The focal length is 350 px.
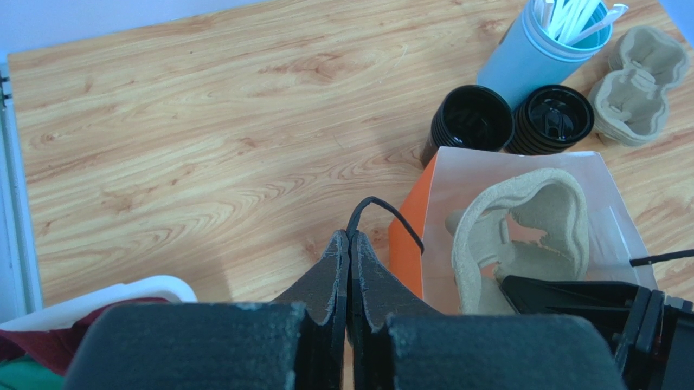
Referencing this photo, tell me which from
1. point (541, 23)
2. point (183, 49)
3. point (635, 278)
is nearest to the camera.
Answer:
point (635, 278)

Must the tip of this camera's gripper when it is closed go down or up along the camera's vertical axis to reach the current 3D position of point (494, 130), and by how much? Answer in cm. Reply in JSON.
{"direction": "up", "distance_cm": 10.4}

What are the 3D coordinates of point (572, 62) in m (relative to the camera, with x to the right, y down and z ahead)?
(0.278, -0.172, 0.440)

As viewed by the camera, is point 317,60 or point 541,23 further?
point 317,60

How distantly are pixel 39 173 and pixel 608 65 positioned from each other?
90.2 centimetres

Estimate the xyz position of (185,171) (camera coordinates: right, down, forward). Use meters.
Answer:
(-0.230, -0.037, 0.484)

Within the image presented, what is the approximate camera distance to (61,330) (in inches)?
12.57

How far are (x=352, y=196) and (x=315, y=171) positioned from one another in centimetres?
6.4

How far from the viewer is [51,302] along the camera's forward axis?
0.421 meters

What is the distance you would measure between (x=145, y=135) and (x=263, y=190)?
188mm

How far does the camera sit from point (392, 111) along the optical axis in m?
0.544

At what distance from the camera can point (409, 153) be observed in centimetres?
52.6

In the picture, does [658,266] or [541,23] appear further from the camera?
[658,266]

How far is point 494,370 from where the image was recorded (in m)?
0.030

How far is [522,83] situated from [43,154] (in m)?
0.667

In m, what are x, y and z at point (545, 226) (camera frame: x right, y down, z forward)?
(0.127, 0.019, 0.231)

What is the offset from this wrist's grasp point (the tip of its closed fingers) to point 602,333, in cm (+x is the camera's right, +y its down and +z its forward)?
(13.8, 5.5, 4.1)

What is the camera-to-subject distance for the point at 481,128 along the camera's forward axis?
46.2 cm

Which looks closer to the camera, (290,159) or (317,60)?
(290,159)

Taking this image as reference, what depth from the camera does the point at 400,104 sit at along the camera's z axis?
549 mm

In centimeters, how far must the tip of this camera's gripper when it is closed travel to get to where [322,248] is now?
33.0

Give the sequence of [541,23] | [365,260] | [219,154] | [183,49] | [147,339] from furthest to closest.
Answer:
[183,49]
[219,154]
[541,23]
[365,260]
[147,339]

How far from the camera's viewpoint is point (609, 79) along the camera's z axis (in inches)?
20.62

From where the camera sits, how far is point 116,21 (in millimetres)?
520

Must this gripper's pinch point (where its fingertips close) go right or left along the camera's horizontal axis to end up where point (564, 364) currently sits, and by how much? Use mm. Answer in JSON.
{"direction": "right", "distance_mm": 19}

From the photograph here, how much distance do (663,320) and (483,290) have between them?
0.309 feet

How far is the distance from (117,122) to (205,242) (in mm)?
221
